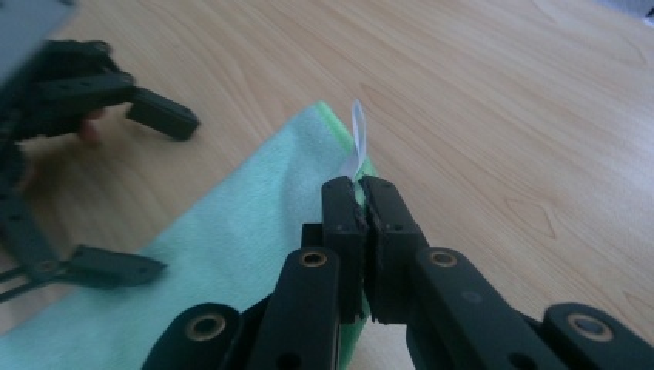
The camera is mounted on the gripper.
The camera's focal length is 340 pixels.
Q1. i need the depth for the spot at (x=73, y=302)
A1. 17.5 cm

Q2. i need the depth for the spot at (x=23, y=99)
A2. 15.7 cm

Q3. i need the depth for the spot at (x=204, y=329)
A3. 5.6 cm

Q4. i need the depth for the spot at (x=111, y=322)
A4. 16.9 cm

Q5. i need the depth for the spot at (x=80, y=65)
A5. 19.1 cm

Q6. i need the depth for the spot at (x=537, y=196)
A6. 19.3 cm

